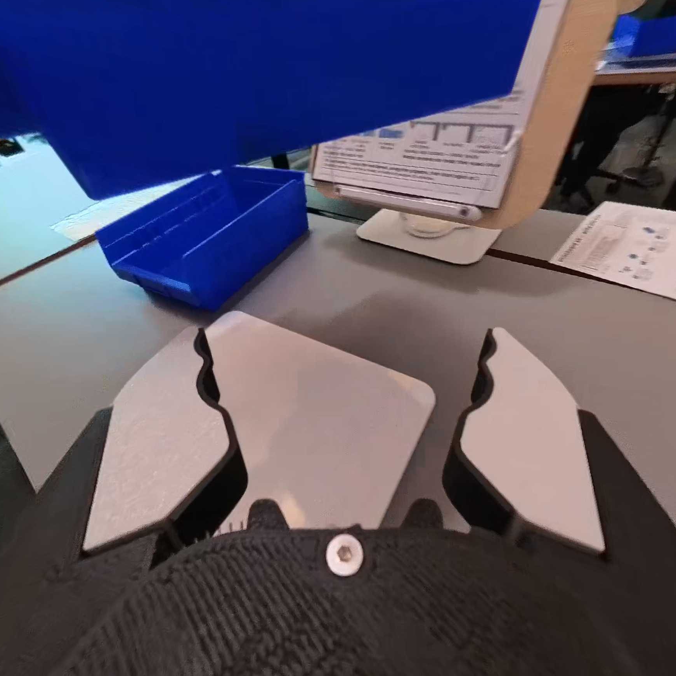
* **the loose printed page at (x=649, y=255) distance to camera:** 17 inches
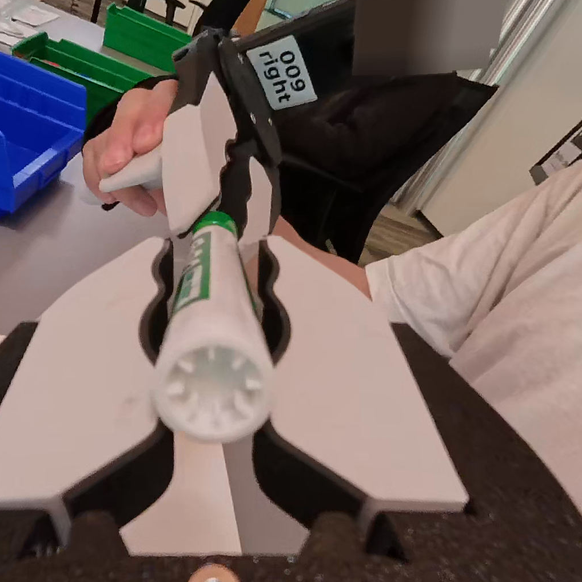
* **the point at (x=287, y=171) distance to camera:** 46 inches
